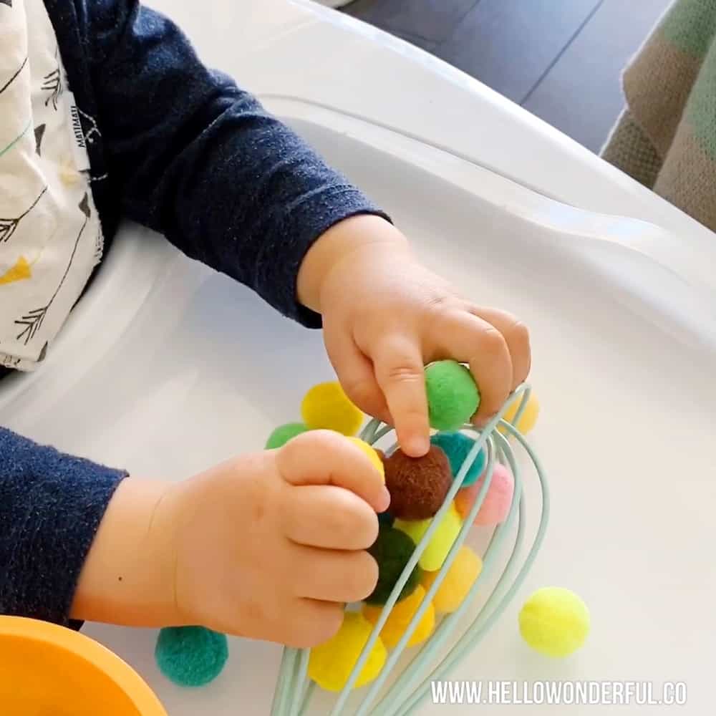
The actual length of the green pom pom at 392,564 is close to 2.3 centimetres.
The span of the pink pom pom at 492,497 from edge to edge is 2.1 centimetres.
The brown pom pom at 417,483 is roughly 2.4 centimetres across.
